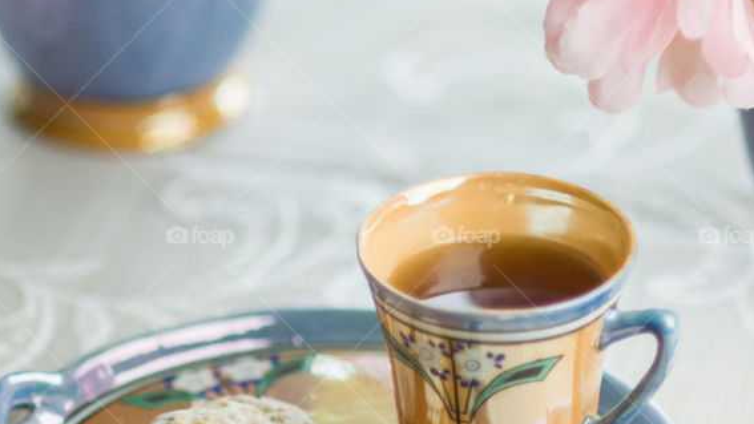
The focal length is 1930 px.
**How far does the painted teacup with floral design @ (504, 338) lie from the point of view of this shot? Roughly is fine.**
20 in

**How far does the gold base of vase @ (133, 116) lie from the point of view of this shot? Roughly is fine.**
31 in

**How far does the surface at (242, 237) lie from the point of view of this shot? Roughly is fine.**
28 in

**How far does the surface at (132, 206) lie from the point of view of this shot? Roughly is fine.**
29 in

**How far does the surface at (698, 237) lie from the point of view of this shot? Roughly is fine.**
28 in

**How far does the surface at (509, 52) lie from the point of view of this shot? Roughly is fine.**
34 in

